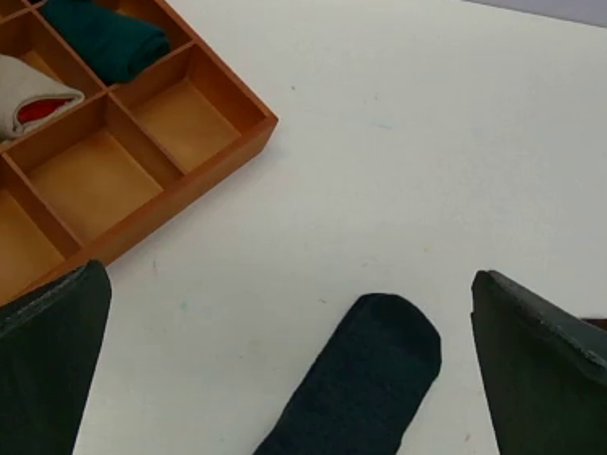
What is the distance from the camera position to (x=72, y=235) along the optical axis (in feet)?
1.297

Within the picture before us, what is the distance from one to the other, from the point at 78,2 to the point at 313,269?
0.263 m

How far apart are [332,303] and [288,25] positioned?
269 millimetres

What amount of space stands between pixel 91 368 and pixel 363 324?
0.347 metres

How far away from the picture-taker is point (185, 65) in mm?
495

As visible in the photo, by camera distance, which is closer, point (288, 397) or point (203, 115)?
point (288, 397)

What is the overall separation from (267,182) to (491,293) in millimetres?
384

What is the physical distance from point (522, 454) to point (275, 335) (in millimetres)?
353

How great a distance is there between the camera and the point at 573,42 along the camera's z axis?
28.37 inches

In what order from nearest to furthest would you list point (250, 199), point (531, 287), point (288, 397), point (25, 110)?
point (25, 110)
point (288, 397)
point (250, 199)
point (531, 287)

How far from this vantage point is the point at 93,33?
17.51 inches

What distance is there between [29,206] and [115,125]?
0.086 meters

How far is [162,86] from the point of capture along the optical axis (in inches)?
19.55

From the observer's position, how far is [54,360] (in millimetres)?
120

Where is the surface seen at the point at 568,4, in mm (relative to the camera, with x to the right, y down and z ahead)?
(305, -257, 711)

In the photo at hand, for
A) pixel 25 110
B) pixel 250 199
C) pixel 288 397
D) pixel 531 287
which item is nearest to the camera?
pixel 25 110

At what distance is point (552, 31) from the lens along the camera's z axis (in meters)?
0.717

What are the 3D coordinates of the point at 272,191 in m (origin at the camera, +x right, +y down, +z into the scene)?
(-0.024, -0.029, 0.507)

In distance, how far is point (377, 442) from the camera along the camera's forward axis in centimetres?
44.0

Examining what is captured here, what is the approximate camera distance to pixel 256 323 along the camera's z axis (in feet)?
1.506

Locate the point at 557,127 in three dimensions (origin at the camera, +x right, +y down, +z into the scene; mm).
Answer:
(265, -105, 651)

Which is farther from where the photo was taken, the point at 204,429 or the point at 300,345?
the point at 300,345

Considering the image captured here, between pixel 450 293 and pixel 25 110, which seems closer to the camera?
pixel 25 110
